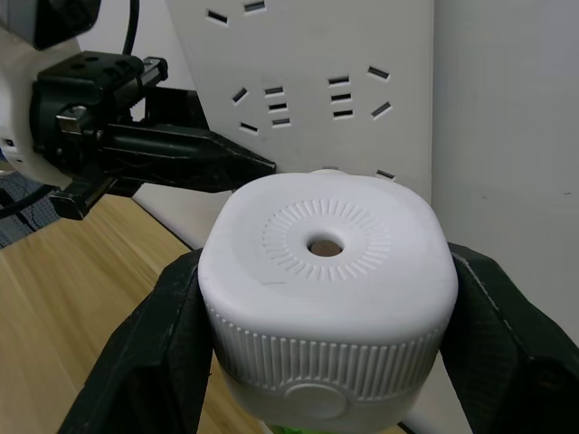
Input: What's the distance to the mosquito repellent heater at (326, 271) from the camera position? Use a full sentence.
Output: The depth of the mosquito repellent heater at (326, 271) is 75 mm.
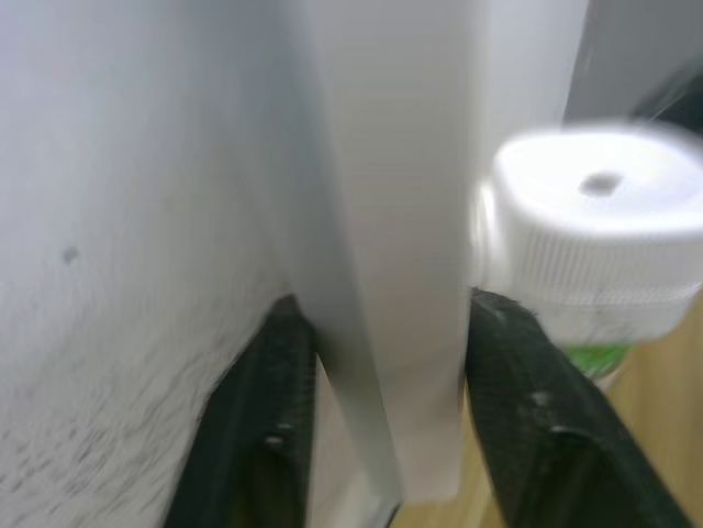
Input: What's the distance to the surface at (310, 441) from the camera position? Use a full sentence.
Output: The depth of the surface at (310, 441) is 67 mm.
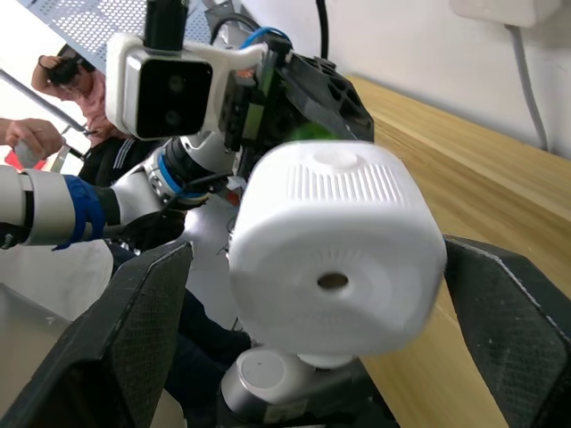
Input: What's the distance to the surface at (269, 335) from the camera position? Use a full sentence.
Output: The depth of the surface at (269, 335) is 100 mm.
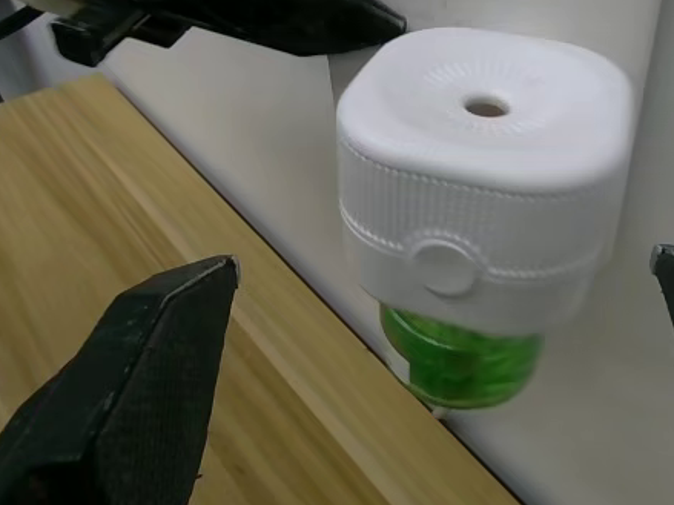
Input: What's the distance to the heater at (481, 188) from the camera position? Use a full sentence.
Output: The depth of the heater at (481, 188) is 101 mm.
